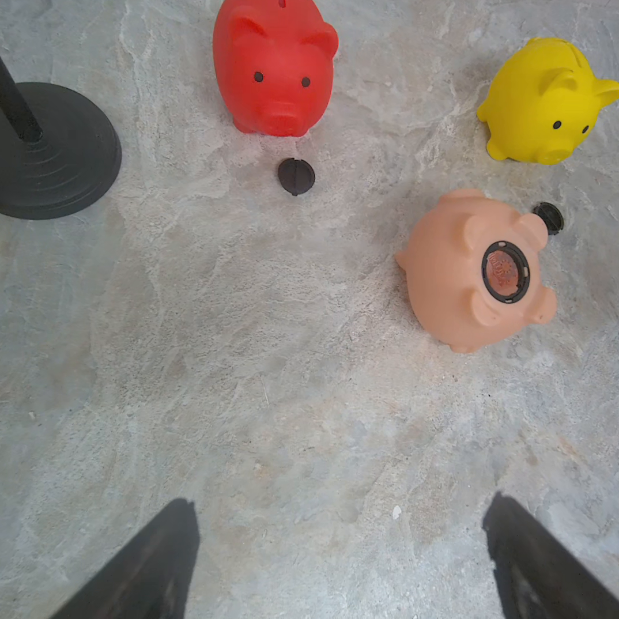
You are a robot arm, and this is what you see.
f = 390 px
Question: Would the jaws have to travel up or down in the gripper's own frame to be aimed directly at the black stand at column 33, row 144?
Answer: up

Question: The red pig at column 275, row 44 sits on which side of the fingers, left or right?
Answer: left

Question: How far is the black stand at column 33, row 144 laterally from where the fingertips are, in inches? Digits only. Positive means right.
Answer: -9.2

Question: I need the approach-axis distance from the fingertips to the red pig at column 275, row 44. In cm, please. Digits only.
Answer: 28.0

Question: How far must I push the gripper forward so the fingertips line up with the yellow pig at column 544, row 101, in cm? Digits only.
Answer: 34.9

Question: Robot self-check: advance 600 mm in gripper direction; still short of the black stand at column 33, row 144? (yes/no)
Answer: No.

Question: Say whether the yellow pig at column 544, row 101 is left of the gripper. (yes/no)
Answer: No.

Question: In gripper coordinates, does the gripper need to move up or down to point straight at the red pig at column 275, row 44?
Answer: up

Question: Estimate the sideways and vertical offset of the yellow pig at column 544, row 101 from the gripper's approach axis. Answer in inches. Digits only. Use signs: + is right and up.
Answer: 7.6, 2.8

